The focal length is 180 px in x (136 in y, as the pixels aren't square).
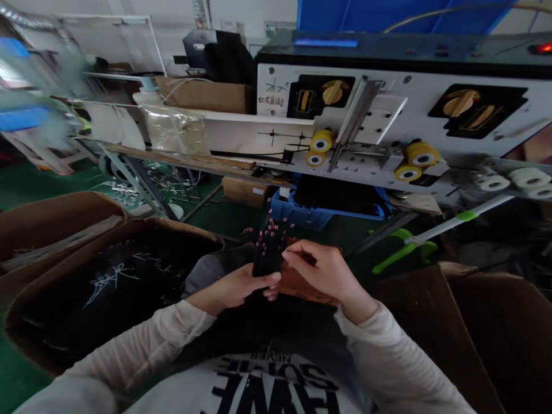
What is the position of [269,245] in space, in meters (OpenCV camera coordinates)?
(-0.011, 0.081, 0.289)

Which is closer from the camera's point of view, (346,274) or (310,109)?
(346,274)

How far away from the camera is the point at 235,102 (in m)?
0.378

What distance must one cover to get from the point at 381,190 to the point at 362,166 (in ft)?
0.423

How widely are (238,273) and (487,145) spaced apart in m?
0.485

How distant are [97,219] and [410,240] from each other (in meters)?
2.132

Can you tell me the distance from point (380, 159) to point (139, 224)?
1056 mm

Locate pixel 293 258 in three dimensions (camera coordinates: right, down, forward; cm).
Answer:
(2.5, 10.1, 26.8)

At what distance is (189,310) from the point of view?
25.1cm

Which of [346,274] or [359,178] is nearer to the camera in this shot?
[346,274]

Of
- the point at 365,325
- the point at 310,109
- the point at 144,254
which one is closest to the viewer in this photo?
the point at 365,325

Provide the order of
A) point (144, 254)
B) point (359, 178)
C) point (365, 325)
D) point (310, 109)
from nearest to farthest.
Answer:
point (365, 325)
point (310, 109)
point (359, 178)
point (144, 254)

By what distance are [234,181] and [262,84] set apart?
3.066ft

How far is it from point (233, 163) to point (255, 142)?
0.170 meters

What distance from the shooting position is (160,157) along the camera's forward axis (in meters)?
0.573

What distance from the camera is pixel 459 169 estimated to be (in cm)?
34.6

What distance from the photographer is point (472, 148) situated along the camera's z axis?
0.320 meters

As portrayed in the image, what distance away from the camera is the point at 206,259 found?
0.568 meters

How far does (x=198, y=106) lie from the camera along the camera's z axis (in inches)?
15.85

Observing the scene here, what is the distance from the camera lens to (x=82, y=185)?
5.401ft

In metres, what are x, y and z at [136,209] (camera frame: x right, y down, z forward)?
(-1.064, 0.027, 1.309)

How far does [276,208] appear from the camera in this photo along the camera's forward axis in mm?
1311
